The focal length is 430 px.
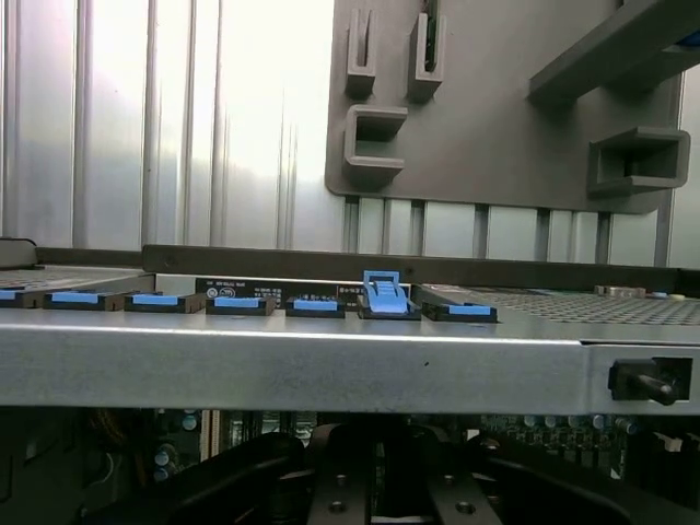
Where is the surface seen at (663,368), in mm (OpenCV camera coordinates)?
(72, 23, 97)

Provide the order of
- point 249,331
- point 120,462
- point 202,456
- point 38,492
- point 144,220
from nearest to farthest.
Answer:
point 249,331, point 38,492, point 120,462, point 202,456, point 144,220

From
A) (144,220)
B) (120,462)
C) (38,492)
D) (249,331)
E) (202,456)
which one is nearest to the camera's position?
(249,331)

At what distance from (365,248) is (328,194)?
4.0 cm

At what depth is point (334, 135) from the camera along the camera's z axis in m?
0.25

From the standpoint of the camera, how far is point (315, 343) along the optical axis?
0.296 ft

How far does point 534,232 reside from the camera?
0.881ft

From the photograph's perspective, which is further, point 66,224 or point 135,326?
point 66,224

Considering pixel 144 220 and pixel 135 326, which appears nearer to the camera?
pixel 135 326

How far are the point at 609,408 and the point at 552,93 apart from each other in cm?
21.1

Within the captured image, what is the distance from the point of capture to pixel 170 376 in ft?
0.29

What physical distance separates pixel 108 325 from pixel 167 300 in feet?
0.07

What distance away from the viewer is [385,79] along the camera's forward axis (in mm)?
252

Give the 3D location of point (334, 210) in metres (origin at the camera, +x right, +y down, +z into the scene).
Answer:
(-0.009, -0.034, 0.259)

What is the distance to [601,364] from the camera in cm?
9.6

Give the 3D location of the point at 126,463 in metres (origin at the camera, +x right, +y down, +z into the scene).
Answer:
(-0.115, 0.101, 0.220)

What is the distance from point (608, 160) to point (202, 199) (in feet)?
0.80

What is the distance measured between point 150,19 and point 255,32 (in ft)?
0.20

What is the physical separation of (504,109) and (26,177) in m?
0.28

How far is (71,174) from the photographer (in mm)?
247

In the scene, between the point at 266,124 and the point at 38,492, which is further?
the point at 266,124

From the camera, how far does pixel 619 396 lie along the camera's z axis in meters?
0.10

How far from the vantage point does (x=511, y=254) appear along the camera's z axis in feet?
0.88
